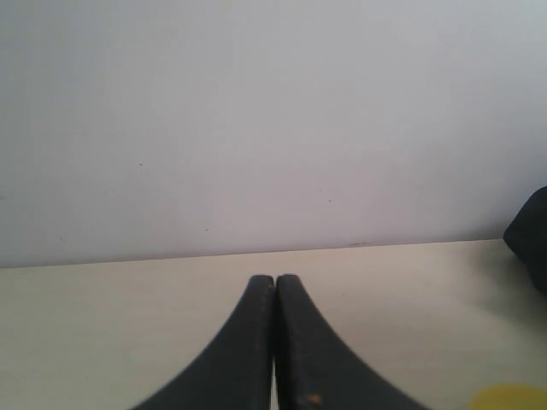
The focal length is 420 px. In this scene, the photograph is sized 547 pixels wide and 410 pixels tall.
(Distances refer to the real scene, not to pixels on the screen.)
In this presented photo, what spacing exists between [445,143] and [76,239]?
641 millimetres

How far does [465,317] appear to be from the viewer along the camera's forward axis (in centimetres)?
52.1

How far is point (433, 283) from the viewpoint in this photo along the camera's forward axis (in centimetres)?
60.3

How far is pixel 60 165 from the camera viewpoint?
2.254 feet

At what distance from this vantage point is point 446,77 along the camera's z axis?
64.7 cm

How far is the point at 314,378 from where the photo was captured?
69mm

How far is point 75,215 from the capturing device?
71.8 cm

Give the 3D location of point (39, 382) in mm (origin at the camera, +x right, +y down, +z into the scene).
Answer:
(-248, 207, 453)

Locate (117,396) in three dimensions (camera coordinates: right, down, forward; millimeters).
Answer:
(-156, 209, 428)

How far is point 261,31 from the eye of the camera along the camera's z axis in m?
0.62

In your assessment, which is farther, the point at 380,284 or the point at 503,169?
the point at 503,169

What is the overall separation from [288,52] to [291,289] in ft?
1.89

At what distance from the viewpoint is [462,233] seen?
2.440 feet

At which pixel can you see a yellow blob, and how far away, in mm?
[513,398], 393 mm

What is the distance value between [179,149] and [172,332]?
0.960 ft

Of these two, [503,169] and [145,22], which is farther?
[503,169]

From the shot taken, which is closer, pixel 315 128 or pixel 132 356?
pixel 132 356

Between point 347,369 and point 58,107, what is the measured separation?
693 mm
